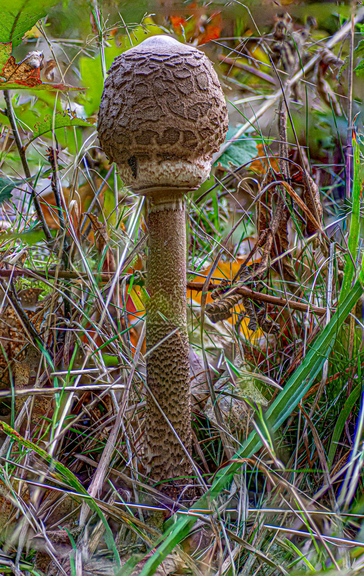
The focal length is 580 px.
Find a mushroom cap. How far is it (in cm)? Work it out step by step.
Location: (162, 114)
Endpoints: (161, 35), (162, 186)
Size in the image = sqrt((162 - 161)^2 + (186 - 35)^2) = 151 px
Real size ≈ 6.8 cm
Distance from the camera = focal length * real size / size in the image = 580 * 6.8 / 151 = 26.1 cm
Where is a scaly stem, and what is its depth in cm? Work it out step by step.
Location: (168, 343)
Endpoints: (166, 193), (168, 494)
Size in the image = sqrt((168 - 166)^2 + (494 - 193)^2) = 301 px
Real size ≈ 15.1 cm
Distance from the camera = focal length * real size / size in the image = 580 * 15.1 / 301 = 29.1 cm
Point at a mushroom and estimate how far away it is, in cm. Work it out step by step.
Location: (163, 170)
Endpoints: (163, 35), (170, 494)
Size in the image = sqrt((170 - 163)^2 + (494 - 35)^2) = 459 px
Real size ≈ 21.3 cm
Distance from the camera = focal length * real size / size in the image = 580 * 21.3 / 459 = 26.9 cm
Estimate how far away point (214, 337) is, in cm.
39.9
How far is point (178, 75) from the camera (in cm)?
25.5
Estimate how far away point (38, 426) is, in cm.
30.9
